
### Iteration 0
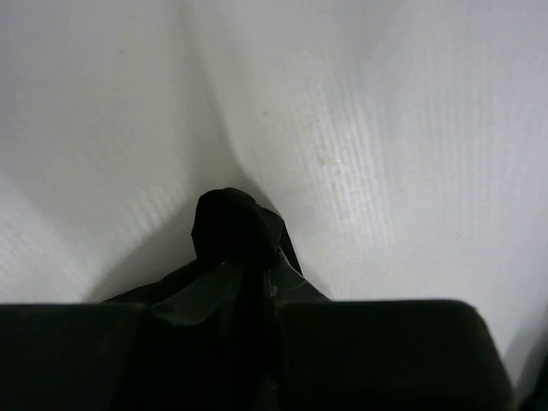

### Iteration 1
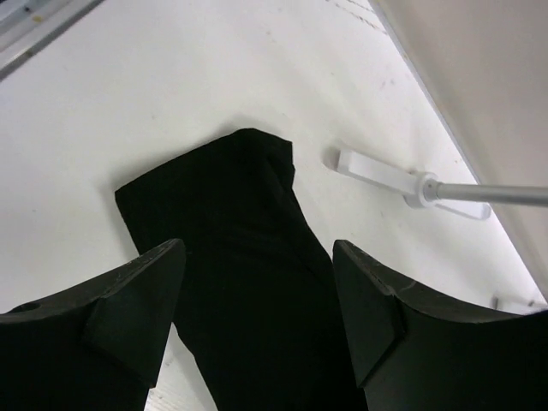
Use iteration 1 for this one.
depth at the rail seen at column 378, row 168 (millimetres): 472
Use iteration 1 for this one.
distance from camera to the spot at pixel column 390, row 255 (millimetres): 514
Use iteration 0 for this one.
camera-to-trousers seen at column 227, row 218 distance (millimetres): 135
